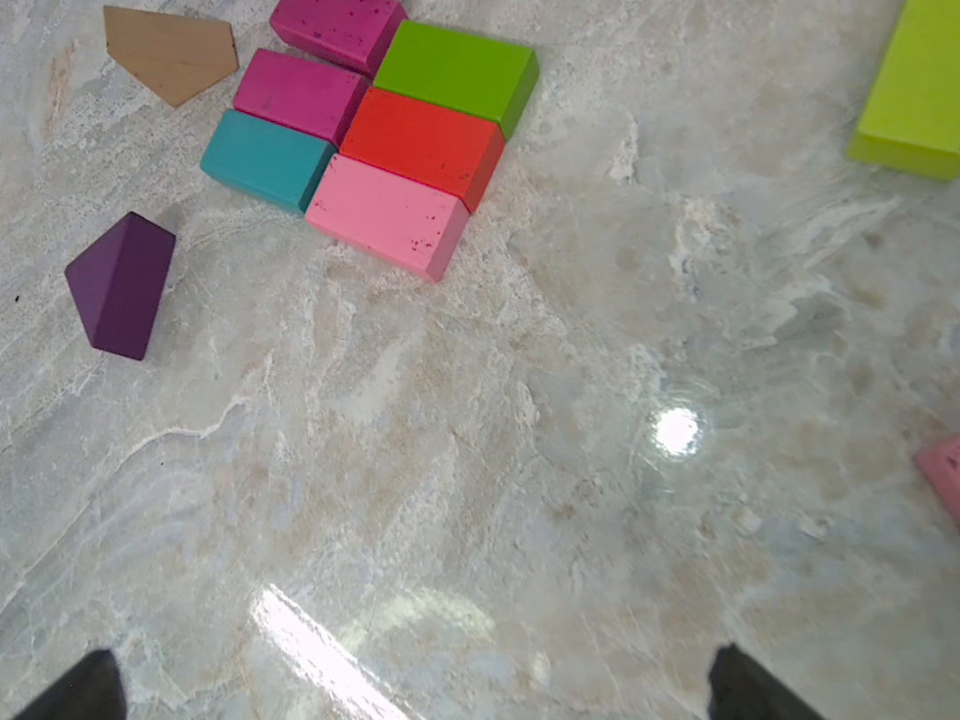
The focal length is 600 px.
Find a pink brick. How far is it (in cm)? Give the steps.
Pixel: (400, 219)
Edges: (371, 252), (403, 177)
Apparent size = sqrt((403 - 371)**2 + (252 - 177)**2) = 82 px
Physical size ~ 3.0 cm
Distance = focal length * physical size / apparent size = 600 * 3.0 / 82 = 22.0 cm
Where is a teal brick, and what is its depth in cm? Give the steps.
Pixel: (263, 159)
Edges: (252, 194), (280, 126)
Apparent size = sqrt((280 - 252)**2 + (194 - 126)**2) = 74 px
Physical size ~ 3.0 cm
Distance = focal length * physical size / apparent size = 600 * 3.0 / 74 = 24.3 cm
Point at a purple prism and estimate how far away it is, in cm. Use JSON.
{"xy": [116, 279], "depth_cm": 25.7}
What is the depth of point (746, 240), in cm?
19.7
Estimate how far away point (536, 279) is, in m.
0.219
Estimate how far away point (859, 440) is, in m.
0.175
